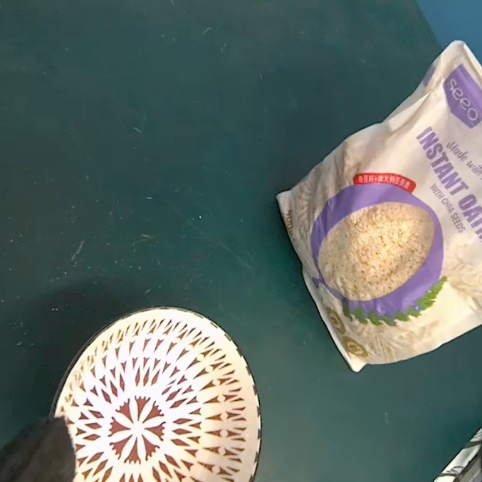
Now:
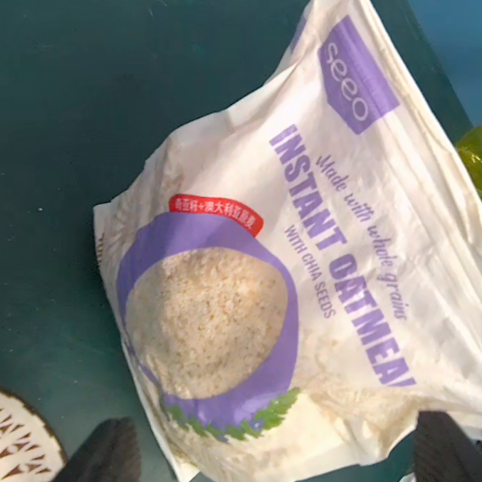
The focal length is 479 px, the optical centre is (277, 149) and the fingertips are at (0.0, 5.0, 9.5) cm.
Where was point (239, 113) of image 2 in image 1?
[395, 122]
